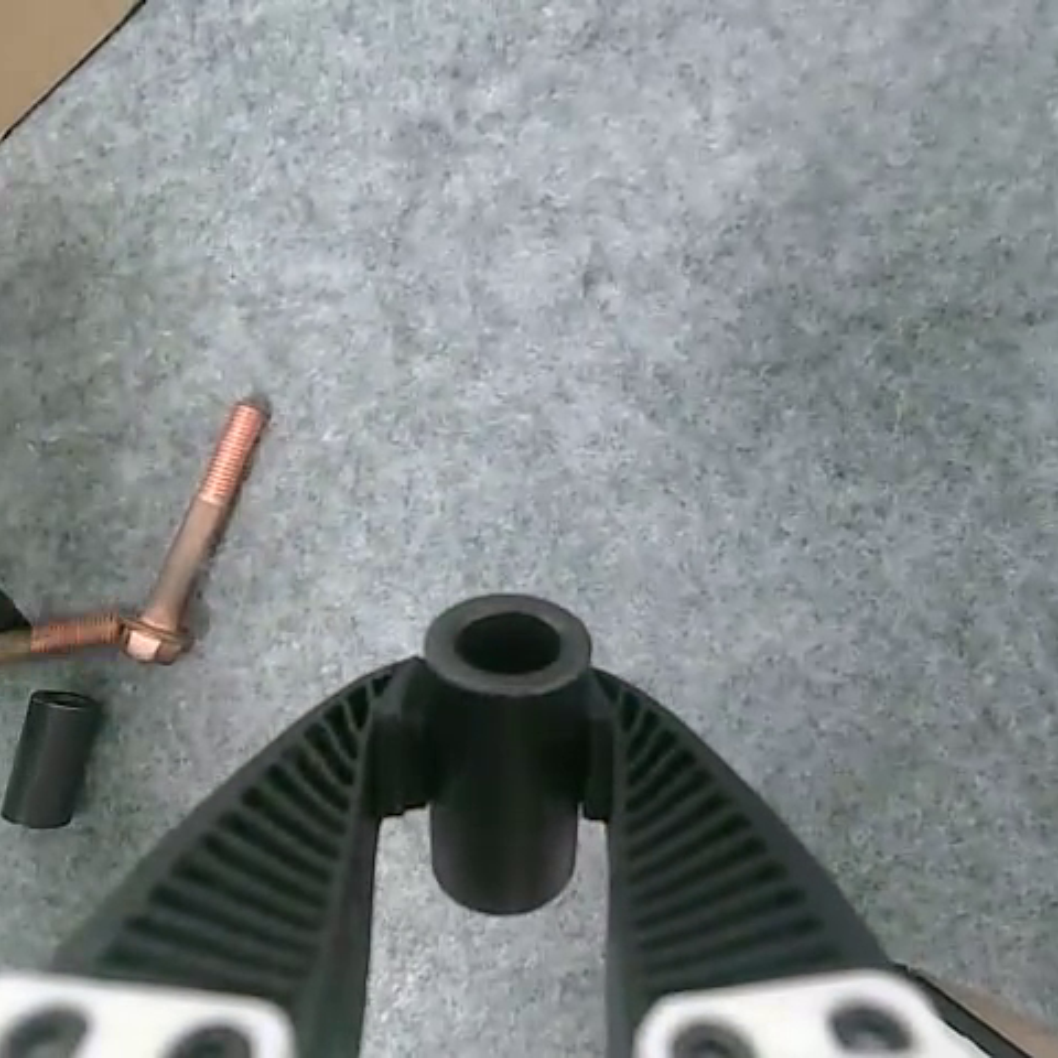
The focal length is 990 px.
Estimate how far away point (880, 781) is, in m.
0.24
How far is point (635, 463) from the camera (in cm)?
25.6
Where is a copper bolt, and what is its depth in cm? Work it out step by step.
Location: (157, 638)
Opposite edges: (143, 660), (265, 416)
Apparent size = √((265 − 143)² + (660 − 416)²) = 273 px
Real size ≈ 7.3 cm
Depth = focal length × real size / apparent size = 990 × 7.3 / 273 = 26.5 cm
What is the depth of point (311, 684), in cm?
27.0
